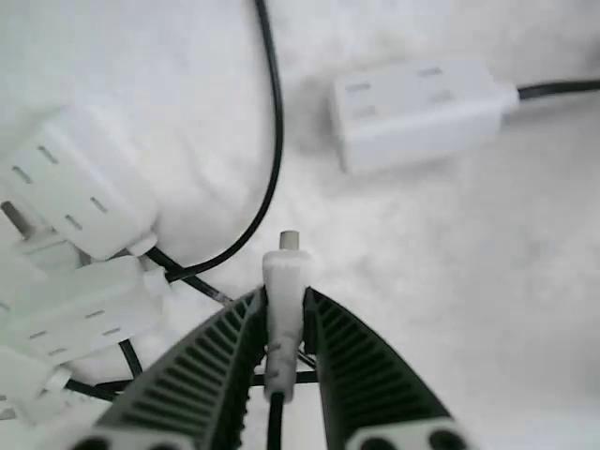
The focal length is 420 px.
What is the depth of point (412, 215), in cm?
16.4
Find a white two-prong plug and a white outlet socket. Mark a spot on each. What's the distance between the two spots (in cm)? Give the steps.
White two-prong plug: at (285, 281), depth: about 12.1 cm
White outlet socket: at (417, 107), depth: about 12.6 cm
Gap in the image plane: about 6.4 cm
Depth gap = 12.6 - 12.1 = 0.5 cm
Total distance = sqrt(gap in the image plane^2 + depth gap^2) = sqrt(6.4^2 + 0.5^2) = 6.4 cm
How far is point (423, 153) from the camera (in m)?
0.135
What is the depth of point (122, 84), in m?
0.139
